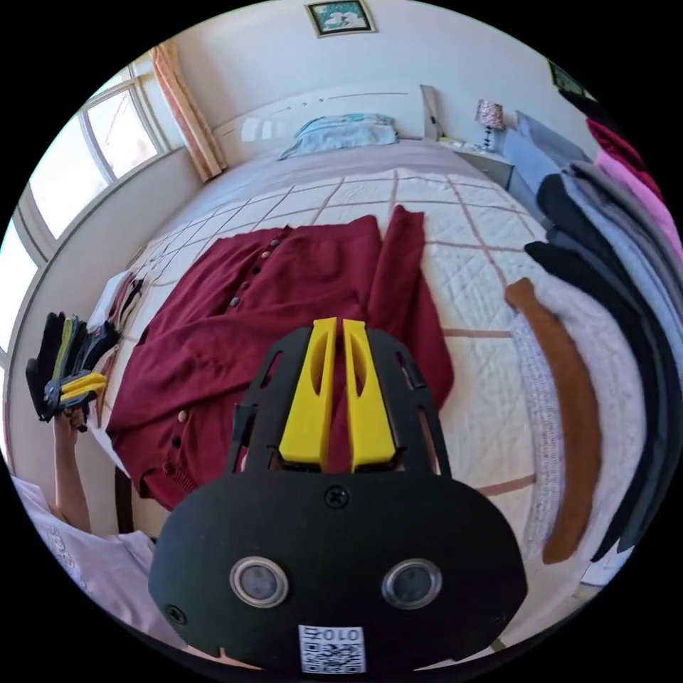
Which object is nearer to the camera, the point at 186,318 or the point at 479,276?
the point at 479,276

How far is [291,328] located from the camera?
30.3 centimetres

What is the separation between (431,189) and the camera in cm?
48.5

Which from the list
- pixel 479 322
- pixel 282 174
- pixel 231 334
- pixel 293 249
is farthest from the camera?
pixel 282 174

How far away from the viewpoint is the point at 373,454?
0.06 metres

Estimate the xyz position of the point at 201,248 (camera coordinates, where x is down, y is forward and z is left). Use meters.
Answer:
(-0.353, 0.552, 0.498)

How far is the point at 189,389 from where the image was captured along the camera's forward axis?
281 millimetres

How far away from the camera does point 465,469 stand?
0.18m

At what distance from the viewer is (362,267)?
0.32 meters

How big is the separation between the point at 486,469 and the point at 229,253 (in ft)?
2.23

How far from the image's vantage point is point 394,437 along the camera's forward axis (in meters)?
0.06

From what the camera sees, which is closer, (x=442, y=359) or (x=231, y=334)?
(x=442, y=359)

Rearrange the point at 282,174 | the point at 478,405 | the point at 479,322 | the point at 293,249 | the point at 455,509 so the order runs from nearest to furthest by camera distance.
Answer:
the point at 455,509, the point at 478,405, the point at 479,322, the point at 293,249, the point at 282,174

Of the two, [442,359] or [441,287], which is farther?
[441,287]

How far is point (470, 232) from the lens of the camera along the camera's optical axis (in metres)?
0.36

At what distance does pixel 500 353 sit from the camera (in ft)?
0.79

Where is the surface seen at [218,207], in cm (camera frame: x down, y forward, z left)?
(-73.3, 76.6, 64.2)

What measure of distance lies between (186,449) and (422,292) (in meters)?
0.45

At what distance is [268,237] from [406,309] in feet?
1.32

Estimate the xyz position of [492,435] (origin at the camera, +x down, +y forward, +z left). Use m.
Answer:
(0.110, 0.193, -0.190)

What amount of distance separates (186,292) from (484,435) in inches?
26.63

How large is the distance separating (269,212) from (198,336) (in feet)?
1.66

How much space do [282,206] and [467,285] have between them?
2.078 feet
